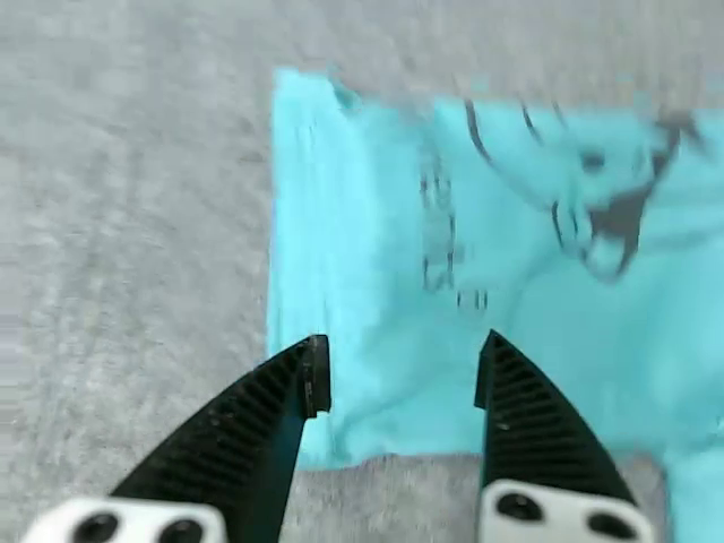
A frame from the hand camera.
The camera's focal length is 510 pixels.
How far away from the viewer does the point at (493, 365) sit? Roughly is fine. 12 centimetres
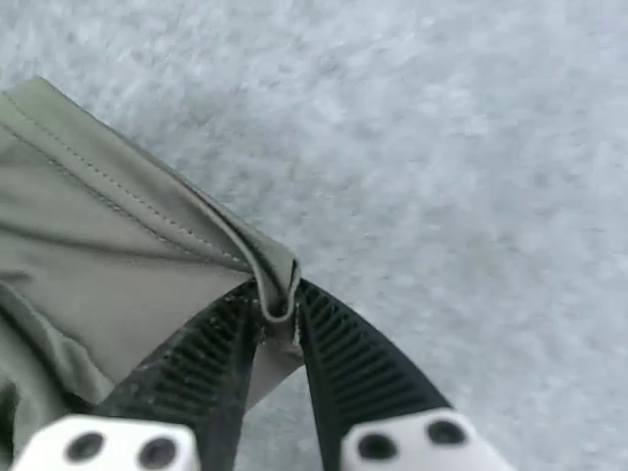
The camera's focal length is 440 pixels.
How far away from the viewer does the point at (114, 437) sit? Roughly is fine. 7 centimetres
